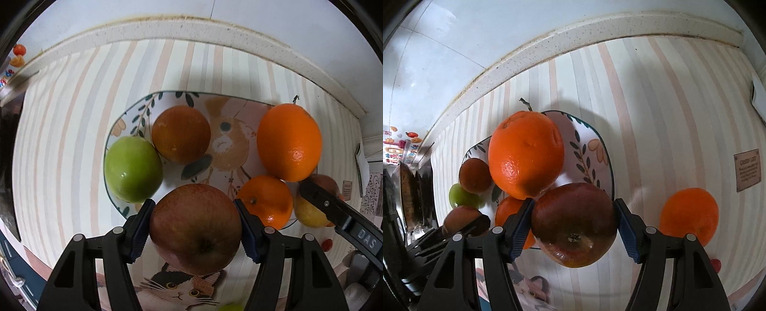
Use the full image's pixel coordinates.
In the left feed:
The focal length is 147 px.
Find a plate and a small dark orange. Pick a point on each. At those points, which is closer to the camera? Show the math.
Plate: pixel (167, 100), depth ~ 14.8 cm
Small dark orange: pixel (180, 134), depth ~ 11.3 cm
Comparison: 11.3 < 14.8
Answer: small dark orange
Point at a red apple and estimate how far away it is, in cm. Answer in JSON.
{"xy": [195, 230], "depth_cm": 7.3}
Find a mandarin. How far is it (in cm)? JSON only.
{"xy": [265, 201], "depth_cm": 10.7}
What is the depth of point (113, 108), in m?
0.165
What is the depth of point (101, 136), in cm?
16.2
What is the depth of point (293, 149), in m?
0.101
